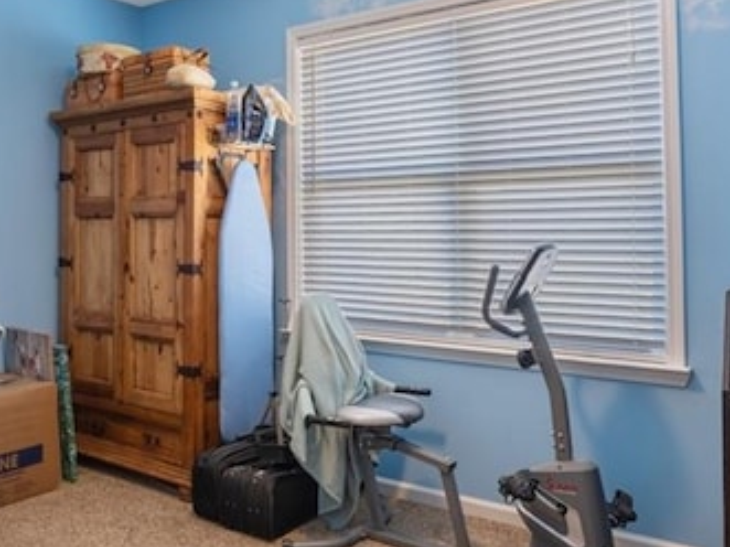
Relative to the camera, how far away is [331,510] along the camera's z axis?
9.87 feet

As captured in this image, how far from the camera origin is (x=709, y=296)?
268cm

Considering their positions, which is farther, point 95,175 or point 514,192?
point 95,175

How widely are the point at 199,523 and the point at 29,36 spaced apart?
2735 mm

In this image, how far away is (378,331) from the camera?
346 centimetres

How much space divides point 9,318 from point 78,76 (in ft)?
4.59

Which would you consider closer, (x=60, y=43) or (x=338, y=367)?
(x=338, y=367)

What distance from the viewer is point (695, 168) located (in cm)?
268

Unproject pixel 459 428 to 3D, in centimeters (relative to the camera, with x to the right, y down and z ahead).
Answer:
(42, 69, 323)

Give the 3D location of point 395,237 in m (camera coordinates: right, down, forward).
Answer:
(0.14, -0.18, 3.40)

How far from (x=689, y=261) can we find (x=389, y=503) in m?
1.69

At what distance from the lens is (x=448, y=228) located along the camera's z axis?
3.25 metres

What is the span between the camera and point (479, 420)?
3176mm

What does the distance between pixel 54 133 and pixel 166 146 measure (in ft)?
3.20

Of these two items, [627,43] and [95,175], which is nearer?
[627,43]

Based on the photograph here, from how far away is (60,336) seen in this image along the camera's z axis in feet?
12.9

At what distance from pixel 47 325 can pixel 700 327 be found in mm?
3271

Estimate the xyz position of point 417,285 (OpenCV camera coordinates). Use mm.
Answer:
(242, 53, 3347)

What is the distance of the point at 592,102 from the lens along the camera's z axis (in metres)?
2.87

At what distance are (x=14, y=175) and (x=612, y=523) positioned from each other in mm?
3293

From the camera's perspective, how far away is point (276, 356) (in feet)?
12.1
